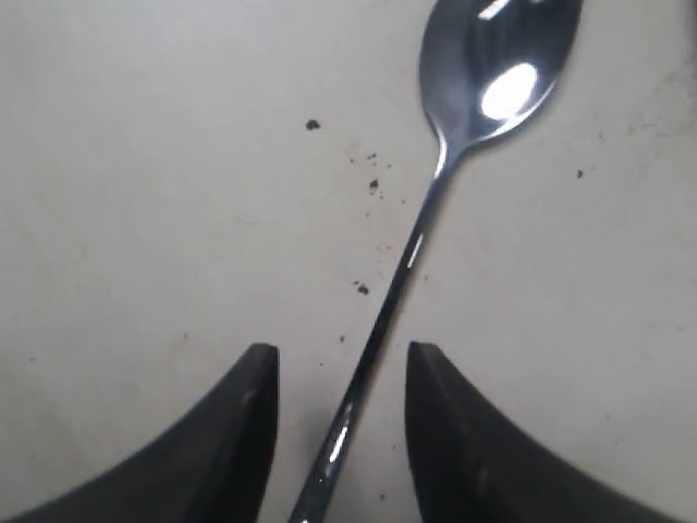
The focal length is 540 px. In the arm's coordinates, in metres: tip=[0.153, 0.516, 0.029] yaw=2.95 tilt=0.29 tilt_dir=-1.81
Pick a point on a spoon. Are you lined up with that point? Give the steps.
Spoon: at (494, 55)
Spot straight below the gripper: (341, 341)
Error right in the picture ≈ 0.041 m
Error up in the picture ≈ 0.081 m
Picture right, in the arm's axes = (cos(yaw), sin(yaw)) = (cos(2.95), sin(2.95)) = (-0.982, 0.190)
Picture up, in the arm's axes = (-sin(yaw), cos(yaw)) = (-0.190, -0.982)
Move = error right × picture right + error up × picture up = 0.041 × (-0.982, 0.190) + 0.081 × (-0.190, -0.982) = (-0.056, -0.072) m
New position = tip + move = (0.153, 0.516) + (-0.056, -0.072) = (0.097, 0.444) m
Distance to move = √((-0.056)² + (-0.072)²) = 0.091 m
Lined up (within 0.02 m)? 0.091 ≥ 0.02, so no
